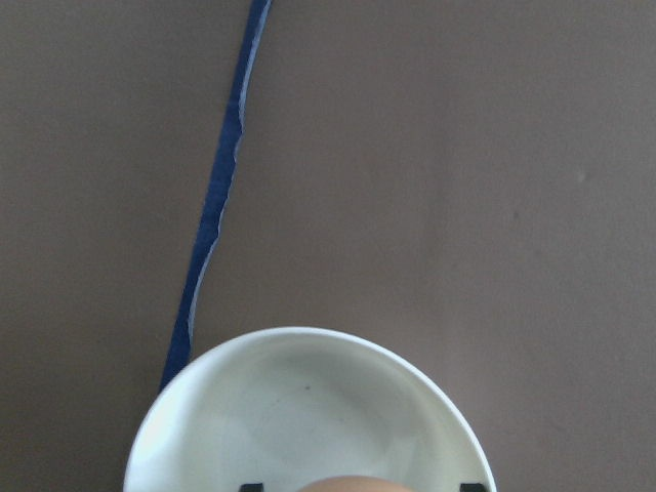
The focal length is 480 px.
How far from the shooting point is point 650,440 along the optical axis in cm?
18.1

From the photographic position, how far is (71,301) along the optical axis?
0.707ft

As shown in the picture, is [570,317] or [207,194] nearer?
[570,317]

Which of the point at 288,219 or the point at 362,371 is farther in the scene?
the point at 288,219

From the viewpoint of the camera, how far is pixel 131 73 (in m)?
0.213

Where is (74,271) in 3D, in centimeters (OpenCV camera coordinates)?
(-11.5, 1.0, 21.6)

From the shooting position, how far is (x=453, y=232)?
0.193m

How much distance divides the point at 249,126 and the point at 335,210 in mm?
52

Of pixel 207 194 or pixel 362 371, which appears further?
pixel 207 194

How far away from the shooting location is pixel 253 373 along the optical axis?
0.183 meters

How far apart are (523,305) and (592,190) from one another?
0.052 meters

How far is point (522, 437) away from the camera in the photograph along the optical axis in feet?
0.616

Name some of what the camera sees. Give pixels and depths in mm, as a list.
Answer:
- bowl (308, 410): 187 mm

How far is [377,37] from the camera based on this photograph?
19.8 centimetres

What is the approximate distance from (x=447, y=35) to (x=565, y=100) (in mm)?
54

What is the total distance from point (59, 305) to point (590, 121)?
23.9cm

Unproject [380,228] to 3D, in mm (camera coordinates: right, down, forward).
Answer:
(22, -9, 197)

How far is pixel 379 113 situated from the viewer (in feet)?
0.647
